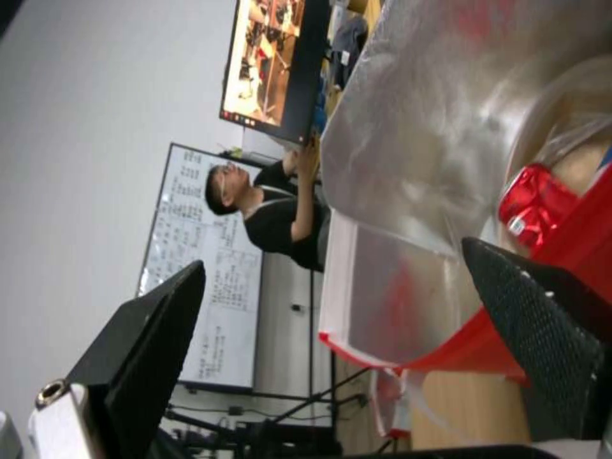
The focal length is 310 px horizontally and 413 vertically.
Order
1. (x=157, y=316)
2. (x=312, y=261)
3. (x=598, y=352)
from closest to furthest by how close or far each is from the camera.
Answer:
(x=598, y=352), (x=157, y=316), (x=312, y=261)

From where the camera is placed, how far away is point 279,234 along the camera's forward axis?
149.1 centimetres

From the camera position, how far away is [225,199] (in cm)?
147.4

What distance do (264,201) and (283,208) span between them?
0.111 m

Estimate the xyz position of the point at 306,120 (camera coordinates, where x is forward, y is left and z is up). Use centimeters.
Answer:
(108.2, -0.7, 28.8)

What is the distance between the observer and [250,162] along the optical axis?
2339mm

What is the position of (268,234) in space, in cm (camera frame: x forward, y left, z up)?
(149.9, 17.8, -1.7)

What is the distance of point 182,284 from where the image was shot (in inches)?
4.02

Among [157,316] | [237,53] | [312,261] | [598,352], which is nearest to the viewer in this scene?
[598,352]

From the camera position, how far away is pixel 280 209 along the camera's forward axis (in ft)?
4.890

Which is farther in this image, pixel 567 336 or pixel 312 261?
pixel 312 261

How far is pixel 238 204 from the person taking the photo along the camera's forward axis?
1.521 m

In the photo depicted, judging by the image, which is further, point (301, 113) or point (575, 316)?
point (301, 113)

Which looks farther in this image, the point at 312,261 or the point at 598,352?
the point at 312,261

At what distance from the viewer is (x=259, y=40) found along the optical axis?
1.006m

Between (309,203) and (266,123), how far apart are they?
426 mm

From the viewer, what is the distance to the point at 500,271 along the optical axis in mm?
95

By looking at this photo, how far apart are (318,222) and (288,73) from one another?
1.963 feet

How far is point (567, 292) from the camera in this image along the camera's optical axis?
79 mm

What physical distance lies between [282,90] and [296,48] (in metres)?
0.110

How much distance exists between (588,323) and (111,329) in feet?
0.381

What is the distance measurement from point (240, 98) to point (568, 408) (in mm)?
1073

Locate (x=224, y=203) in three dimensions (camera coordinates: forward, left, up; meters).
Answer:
(1.479, 0.385, 0.097)
